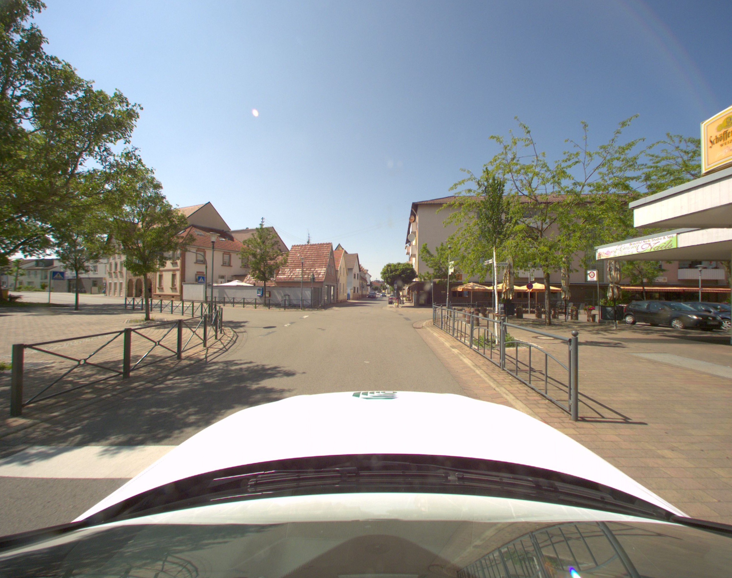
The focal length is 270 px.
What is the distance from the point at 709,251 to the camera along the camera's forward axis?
8242 millimetres

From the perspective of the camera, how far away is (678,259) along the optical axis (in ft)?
32.1

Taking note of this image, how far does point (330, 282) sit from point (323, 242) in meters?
5.10

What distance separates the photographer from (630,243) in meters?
8.54

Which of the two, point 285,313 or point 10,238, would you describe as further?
point 285,313

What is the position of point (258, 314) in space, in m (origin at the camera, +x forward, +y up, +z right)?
(19.30, -1.90, -7.91)

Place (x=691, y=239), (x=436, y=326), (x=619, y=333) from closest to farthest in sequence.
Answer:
(x=691, y=239) < (x=619, y=333) < (x=436, y=326)

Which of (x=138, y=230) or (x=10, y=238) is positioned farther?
(x=138, y=230)

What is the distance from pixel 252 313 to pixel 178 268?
21.2 meters

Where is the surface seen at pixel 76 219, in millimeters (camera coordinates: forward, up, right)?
(5994, 1477, -6453)

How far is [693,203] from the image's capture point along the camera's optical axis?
4.19m

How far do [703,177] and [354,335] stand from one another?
893 centimetres

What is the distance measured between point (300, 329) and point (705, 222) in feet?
39.5

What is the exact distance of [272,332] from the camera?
11740 mm

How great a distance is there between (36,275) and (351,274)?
9389 cm

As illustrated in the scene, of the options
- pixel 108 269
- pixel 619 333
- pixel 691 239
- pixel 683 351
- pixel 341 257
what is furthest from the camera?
pixel 108 269

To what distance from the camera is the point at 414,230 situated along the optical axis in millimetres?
34003

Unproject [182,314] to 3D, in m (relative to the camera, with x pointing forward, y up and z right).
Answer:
(19.68, -1.92, -13.59)

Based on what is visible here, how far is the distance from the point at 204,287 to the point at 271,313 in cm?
1665

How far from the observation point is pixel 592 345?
7.33m

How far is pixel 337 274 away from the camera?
125 ft

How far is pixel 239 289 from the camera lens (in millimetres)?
29643
